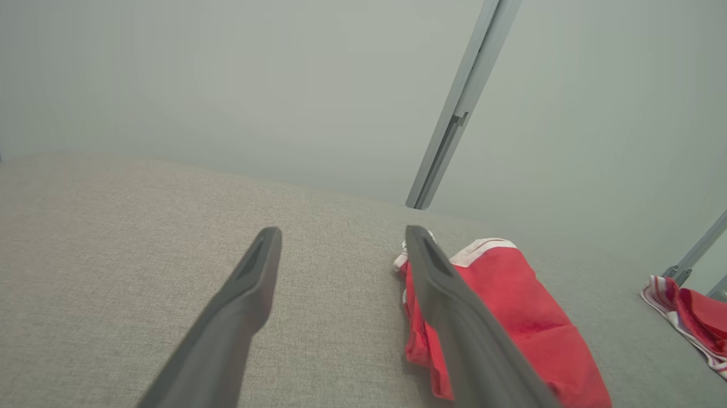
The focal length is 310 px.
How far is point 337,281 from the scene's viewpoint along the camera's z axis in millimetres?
292

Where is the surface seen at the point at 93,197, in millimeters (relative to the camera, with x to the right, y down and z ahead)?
(-282, -6, 309)

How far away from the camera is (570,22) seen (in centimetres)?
66.0

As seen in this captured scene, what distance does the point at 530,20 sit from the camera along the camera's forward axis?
0.652m

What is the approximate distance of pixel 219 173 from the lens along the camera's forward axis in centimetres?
43.2

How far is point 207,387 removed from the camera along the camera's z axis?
5.7 centimetres

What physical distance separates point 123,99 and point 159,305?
1.892 ft

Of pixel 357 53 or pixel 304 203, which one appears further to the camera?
pixel 357 53

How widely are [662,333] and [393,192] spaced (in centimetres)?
53.8

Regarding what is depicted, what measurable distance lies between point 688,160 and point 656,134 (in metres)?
0.147

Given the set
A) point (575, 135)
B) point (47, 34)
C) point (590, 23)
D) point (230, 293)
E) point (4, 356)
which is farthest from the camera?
point (575, 135)

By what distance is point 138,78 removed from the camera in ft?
1.894

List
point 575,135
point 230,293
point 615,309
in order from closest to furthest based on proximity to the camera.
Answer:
point 230,293 < point 615,309 < point 575,135

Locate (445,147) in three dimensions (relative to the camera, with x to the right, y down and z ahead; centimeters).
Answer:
(19.9, -13.6, 77.2)

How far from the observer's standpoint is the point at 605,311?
0.381 meters

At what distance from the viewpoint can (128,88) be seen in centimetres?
58.4

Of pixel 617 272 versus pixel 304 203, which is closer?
pixel 304 203

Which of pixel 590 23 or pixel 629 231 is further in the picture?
pixel 629 231

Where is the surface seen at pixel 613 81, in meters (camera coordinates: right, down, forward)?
(0.576, -0.284, 0.726)

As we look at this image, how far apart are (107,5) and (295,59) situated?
340mm

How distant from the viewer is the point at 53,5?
0.481m

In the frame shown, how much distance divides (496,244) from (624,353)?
17.1cm

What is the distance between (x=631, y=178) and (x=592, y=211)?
4.92 inches
